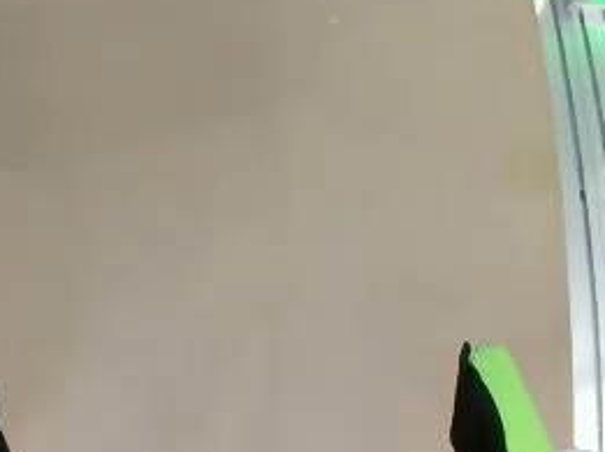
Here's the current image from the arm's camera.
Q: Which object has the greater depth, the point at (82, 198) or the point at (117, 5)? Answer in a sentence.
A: Out of the point at (82, 198) and the point at (117, 5), the one further from the camera is the point at (117, 5).
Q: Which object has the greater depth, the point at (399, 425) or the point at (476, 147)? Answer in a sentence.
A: Out of the point at (399, 425) and the point at (476, 147), the one further from the camera is the point at (476, 147).
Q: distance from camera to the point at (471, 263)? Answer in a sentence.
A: Relative to the camera, the point at (471, 263) sits at a depth of 54.8 centimetres.
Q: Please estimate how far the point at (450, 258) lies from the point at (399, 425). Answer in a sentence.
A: The point at (450, 258) and the point at (399, 425) are 11.8 centimetres apart.
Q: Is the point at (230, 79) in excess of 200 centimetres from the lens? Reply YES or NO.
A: NO
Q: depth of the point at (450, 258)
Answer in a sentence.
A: The point at (450, 258) sits 54.9 centimetres from the camera.
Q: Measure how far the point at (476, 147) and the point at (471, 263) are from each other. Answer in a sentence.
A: Between the point at (476, 147) and the point at (471, 263), the distance is 9.3 centimetres.
